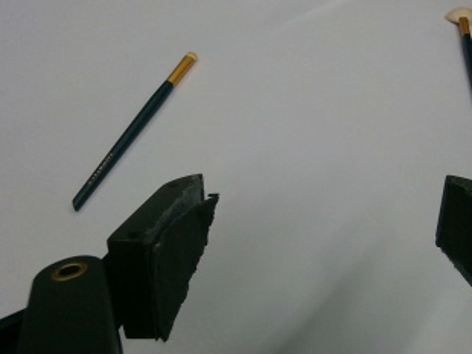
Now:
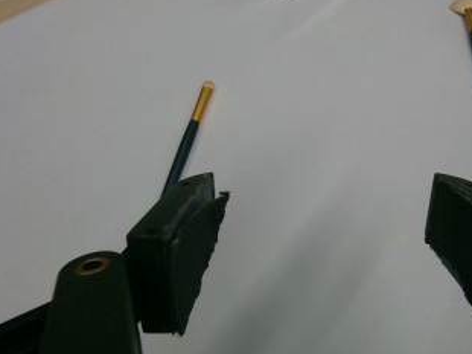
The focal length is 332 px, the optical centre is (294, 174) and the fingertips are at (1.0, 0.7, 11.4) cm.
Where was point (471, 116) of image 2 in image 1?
[457, 110]
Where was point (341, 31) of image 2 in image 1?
[334, 27]
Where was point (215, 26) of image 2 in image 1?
[211, 12]
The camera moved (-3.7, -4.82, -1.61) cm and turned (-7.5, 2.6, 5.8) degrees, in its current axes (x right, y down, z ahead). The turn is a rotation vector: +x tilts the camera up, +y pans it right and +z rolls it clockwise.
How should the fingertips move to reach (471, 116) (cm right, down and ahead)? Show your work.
Match in image 1: (457, 110)
Lens distortion: small
With the camera's turn undone = (457, 110) rotated by (7.5, -2.6, -5.8) degrees = (435, 49)
Shift in y = 49 − 116 = -67 px
Pixels from centre = 49 − 174 = -125 px
Depth = (focal length × move down − pixels from centre × move ahead) / shift = (332 × (-4.82) − (-125) × (-1.61)) / (-67) = (-1600.24 − 201.25) / (-67) = -1801.49 / (-67) = 26.9 cm
Right of the camera ≈ 14.5 cm
Down from the camera ≈ -4.7 cm
Offset = (right, down, depth) − fingertips = (14.5, -4.7, 26.9) − (1.0, 0.7, 11.4) = (13.5, -5.4, 15.5) cm
Between the fingers? no
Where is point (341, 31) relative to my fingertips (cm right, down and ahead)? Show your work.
Match in image 1: (334, 27)
Lens distortion: small
With the camera's turn undone = (334, 27) rotated by (7.5, -2.6, -5.8) degrees = (303, -31)
Shift in y = -31 − 31 = -62 px
Pixels from centre = -31 − 174 = -205 px
Depth = (focal length × move down − pixels from centre × move ahead) / shift = (332 × (-4.82) − (-205) × (-1.61)) / (-62) = (-1600.24 − 330.05) / (-62) = -1930.29 / (-62) = 31.1 cm
Right of the camera = (x − centre x) × depth / focal length = (341 − 294) × 31.1 / 332 = 4.4 cm
Down from the camera = (y − centre y) × depth / focal length = (31 − 174) × 31.1 / 332 = -13.4 cm
Offset = (right, down, depth) − fingertips = (4.4, -13.4, 31.1) − (1.0, 0.7, 11.4) = (3.4, -14.1, 19.7) cm
Between the fingers? no
